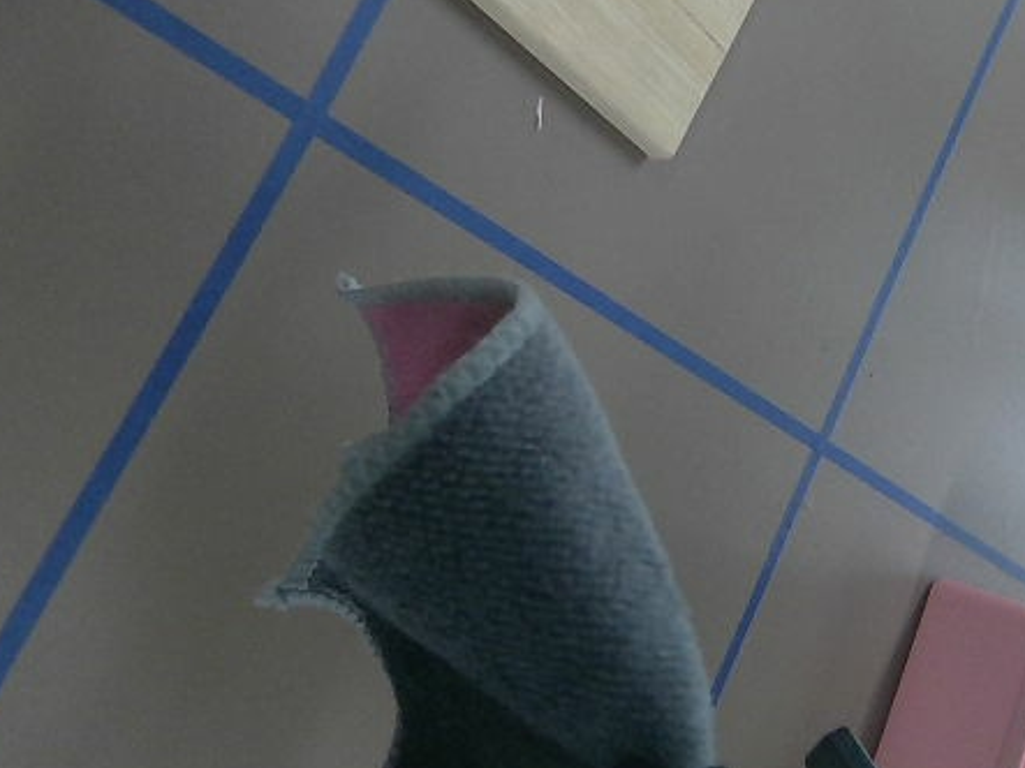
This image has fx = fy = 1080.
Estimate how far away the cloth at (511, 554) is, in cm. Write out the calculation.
Physical size: about 5.2 cm
Edge pixels: (354, 619), (642, 502)
Apparent size = sqrt((642 - 354)^2 + (619 - 502)^2) = 311 px
Depth = focal length * physical size / apparent size = 1080 * 5.2 / 311 = 18.1 cm
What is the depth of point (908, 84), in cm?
66.9
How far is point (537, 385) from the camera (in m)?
0.168
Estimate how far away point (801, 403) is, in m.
0.647
